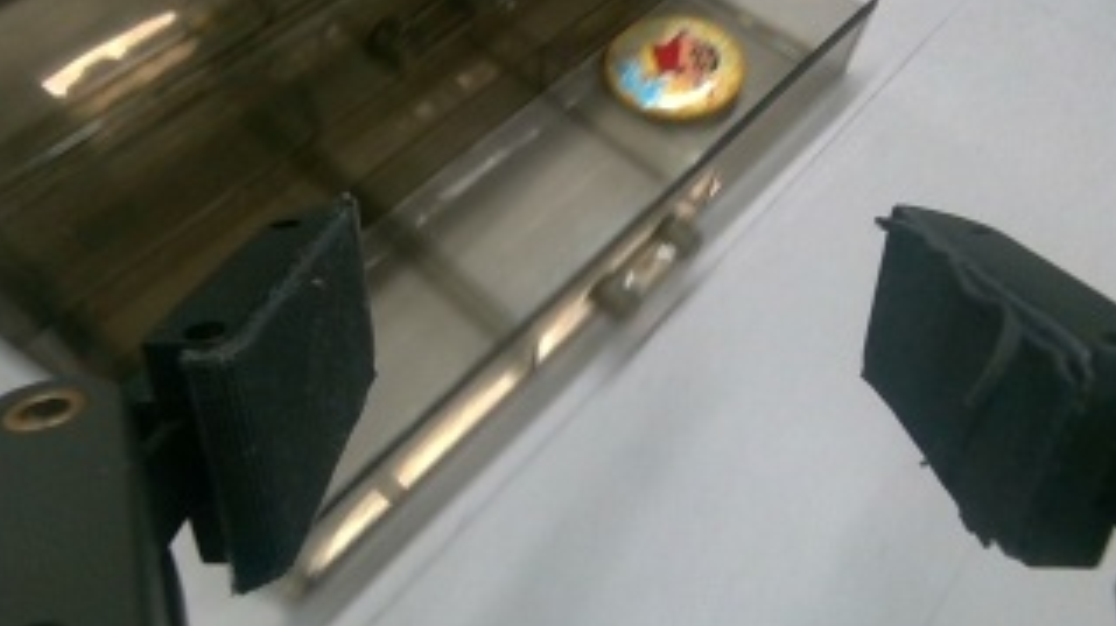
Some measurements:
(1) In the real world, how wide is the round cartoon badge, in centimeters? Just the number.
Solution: 4.3
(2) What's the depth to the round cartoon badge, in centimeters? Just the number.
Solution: 24.1
